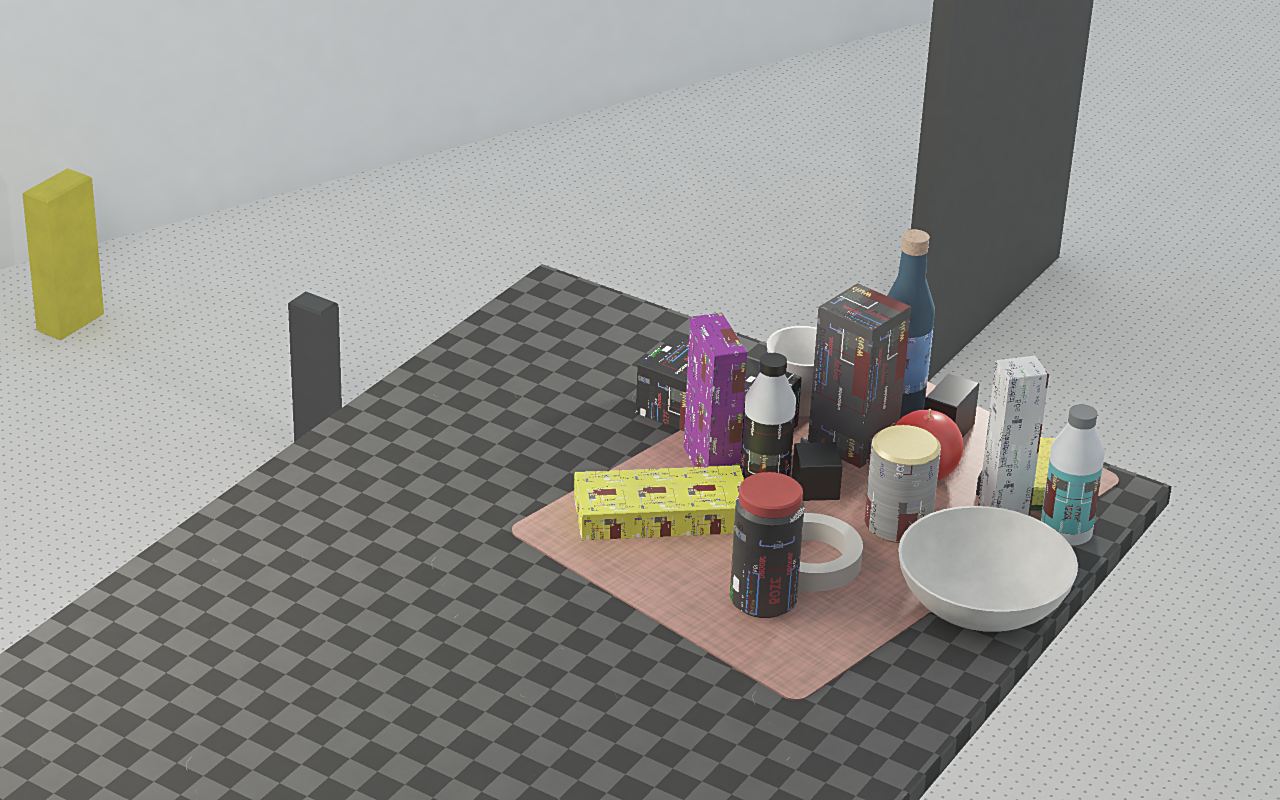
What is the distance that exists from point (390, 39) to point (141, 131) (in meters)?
0.54

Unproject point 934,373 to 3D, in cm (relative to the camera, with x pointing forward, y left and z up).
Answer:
(482.5, -52.8, 4.8)

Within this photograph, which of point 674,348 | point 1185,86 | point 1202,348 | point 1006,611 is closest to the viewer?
point 1006,611

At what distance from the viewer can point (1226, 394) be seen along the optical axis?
481.5 centimetres

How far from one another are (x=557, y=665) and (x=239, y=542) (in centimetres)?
39.9

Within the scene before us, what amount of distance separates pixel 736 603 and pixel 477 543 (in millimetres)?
298

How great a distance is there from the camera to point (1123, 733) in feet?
13.15

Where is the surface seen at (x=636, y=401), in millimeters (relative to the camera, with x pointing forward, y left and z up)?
(3114, 4, -2)

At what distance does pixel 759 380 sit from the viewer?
2.93 metres

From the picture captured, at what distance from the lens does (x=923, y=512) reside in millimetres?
2905

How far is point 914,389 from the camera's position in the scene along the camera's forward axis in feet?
10.18

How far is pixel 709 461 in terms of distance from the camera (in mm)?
2977

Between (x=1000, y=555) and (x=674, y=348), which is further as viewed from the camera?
(x=674, y=348)

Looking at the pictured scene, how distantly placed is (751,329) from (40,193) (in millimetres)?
1298

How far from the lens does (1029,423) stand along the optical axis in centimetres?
288.1

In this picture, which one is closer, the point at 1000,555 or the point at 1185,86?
the point at 1000,555

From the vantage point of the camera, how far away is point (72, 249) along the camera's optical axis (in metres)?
4.78
